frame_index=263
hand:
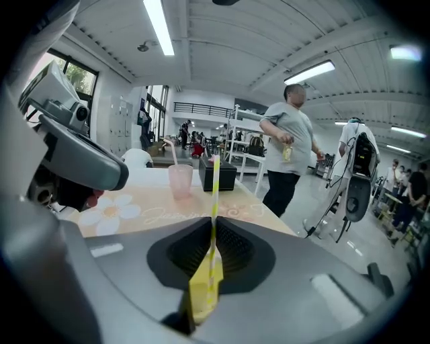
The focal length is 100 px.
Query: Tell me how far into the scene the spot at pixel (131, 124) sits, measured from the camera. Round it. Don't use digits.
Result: Two hundred thirty-two centimetres.
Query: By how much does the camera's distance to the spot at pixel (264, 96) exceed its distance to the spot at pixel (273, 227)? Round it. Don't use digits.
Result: Two hundred seventy-eight centimetres.
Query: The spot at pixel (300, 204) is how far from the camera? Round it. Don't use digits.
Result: One hundred sixty-five centimetres.
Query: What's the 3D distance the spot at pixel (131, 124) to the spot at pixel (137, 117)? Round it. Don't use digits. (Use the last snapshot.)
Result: Seventy-four centimetres.
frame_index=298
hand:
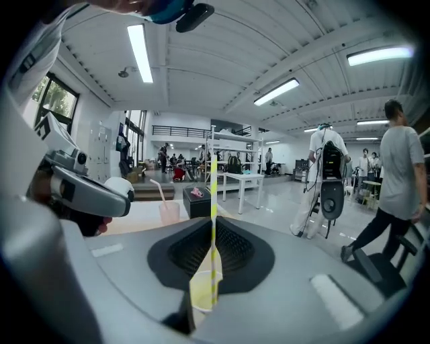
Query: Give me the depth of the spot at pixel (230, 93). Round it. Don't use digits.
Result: Two hundred forty-four centimetres.
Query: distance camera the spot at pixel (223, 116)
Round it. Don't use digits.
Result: Three hundred fifty-four centimetres.
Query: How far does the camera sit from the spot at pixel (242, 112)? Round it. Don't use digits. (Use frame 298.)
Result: Three hundred fifty-two centimetres.
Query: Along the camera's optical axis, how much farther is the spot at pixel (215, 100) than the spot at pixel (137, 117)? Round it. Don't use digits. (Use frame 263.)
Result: Two hundred sixty-seven centimetres.
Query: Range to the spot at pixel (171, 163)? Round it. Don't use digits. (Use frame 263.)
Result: Three hundred centimetres.
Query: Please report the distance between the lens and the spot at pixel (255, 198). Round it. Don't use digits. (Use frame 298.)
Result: Two hundred seventy centimetres.
